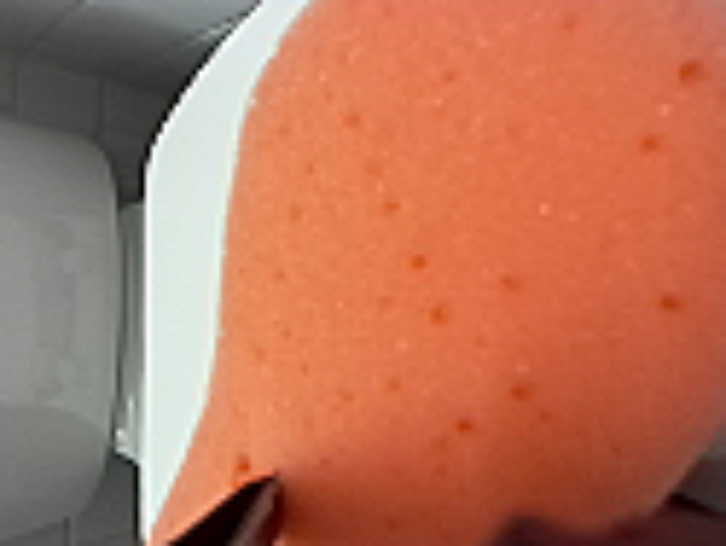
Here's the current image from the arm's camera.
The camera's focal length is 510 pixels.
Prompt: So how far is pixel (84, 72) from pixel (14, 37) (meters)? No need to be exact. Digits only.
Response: 0.08

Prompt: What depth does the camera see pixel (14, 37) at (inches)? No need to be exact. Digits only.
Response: 19

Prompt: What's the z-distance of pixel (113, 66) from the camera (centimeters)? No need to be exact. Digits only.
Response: 52

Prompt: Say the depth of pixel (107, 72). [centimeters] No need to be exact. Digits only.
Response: 54

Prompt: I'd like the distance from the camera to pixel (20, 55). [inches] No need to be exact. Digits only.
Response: 20

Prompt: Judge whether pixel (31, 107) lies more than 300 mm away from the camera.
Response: Yep

